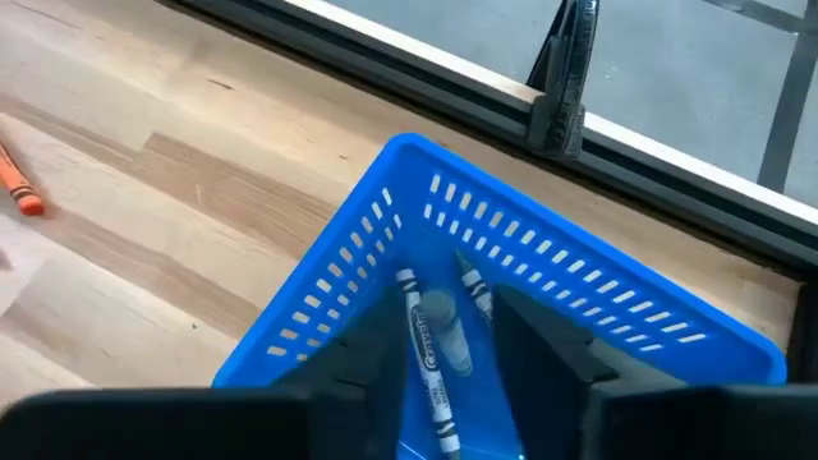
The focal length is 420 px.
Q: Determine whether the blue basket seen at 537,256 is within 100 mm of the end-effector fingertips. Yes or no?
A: Yes
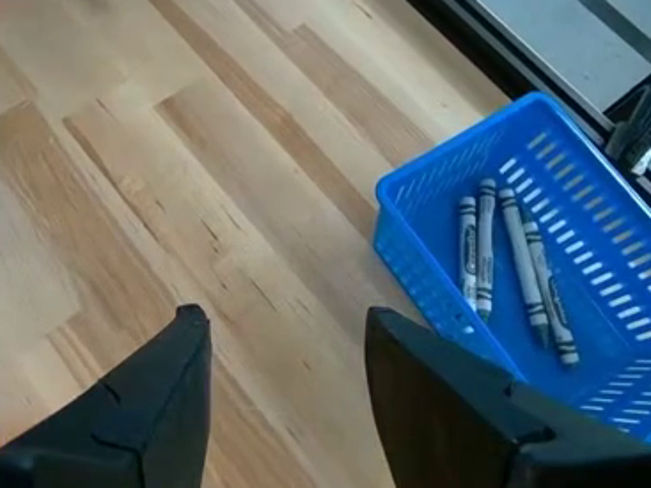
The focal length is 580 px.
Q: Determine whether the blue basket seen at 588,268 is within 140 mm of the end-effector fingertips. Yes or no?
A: No
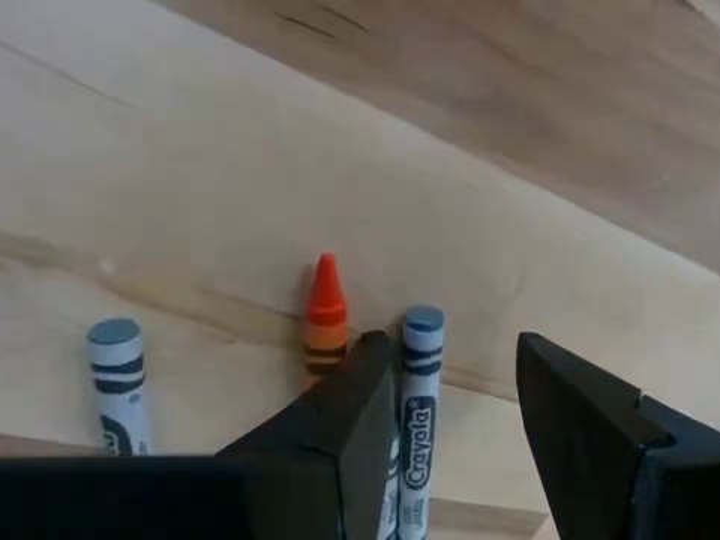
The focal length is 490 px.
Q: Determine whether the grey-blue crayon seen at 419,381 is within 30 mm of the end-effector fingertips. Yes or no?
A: Yes
